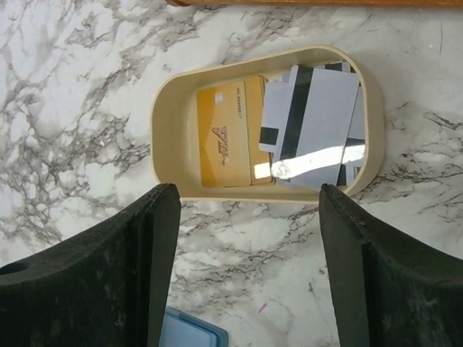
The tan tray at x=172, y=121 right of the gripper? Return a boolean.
false
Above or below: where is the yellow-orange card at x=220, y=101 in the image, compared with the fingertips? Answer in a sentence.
The yellow-orange card at x=220, y=101 appears above the fingertips in the image.
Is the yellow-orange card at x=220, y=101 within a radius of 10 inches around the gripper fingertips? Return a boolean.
true
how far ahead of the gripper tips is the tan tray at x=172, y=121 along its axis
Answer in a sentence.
The forward offset of the tan tray at x=172, y=121 from the gripper's fingertips along the approach axis is 0.155 metres.
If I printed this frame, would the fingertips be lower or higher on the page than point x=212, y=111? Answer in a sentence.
The fingertips are lower in the frame.
